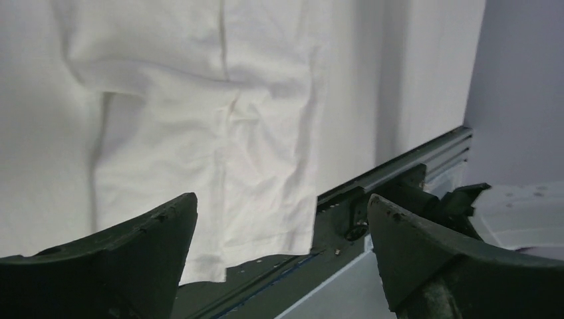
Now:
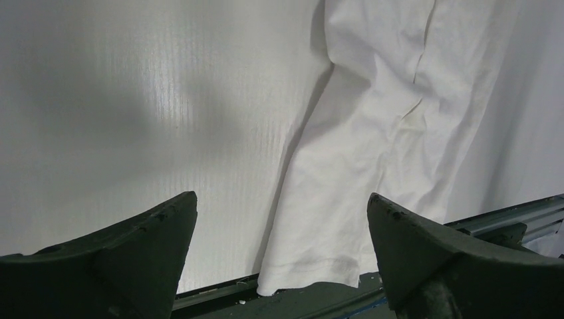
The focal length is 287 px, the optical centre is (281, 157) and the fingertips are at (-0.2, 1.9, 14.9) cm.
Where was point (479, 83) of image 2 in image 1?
[313, 60]
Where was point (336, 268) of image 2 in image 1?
[199, 267]
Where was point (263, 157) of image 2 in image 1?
[58, 188]
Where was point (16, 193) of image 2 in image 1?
out of view
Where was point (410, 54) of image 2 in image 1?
[206, 56]
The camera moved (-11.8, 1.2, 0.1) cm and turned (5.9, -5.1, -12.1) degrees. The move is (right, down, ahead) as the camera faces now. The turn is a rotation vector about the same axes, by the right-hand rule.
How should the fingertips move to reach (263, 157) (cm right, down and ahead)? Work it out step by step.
Same point in image 1: (58, 188)
Lens distortion: small
With the camera's turn undone = (58, 188) rotated by (-5.9, 5.1, 12.1) degrees = (90, 173)
Shift in x = 90 - 263 = -173 px
Pixels from centre = 90 - 281 = -191 px
Depth = (focal length · move right - pixels from centre · move ahead) / shift = (287 · (-11.8) - (-191) · 0.1) / (-173) = (-3386.6 - (-19.1)) / (-173) = -3367.5 / (-173) = 19.5 cm
Right of the camera = (x - centre x) · depth / focal length = (263 - 281) · 19.5 / 287 = -1.2 cm
Down from the camera = (y - centre y) · depth / focal length = (157 - 157) · 19.5 / 287 = 0.0 cm
From the fingertips = (right, down, depth) - fingertips = (-1.2, 0.0, 19.5) - (-0.2, 1.9, 14.9) = (-1.0, -1.9, 4.6) cm
Between the fingers? no
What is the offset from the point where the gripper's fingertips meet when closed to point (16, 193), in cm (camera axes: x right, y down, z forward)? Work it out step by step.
Same point in image 1: out of view, so can't triangulate
Depth ≈ 14.2 cm
Right of the camera = (x - centre x) · depth / focal length = (16 - 281) · 14.2 / 287 = -13.1 cm
Down from the camera = (y - centre y) · depth / focal length = (193 - 157) · 14.2 / 287 = 1.8 cm
From the fingertips = (right, down, depth) - fingertips = (-13.1, 1.8, 14.2) - (-0.2, 1.9, 14.9) = (-12.9, -0.1, -0.7) cm
Between the fingers? no
